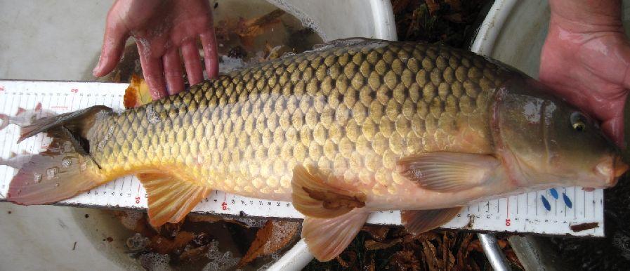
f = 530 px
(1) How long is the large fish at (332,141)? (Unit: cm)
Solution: 60.0
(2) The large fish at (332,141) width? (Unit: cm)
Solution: 21.3
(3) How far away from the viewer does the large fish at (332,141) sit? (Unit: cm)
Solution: 53.3
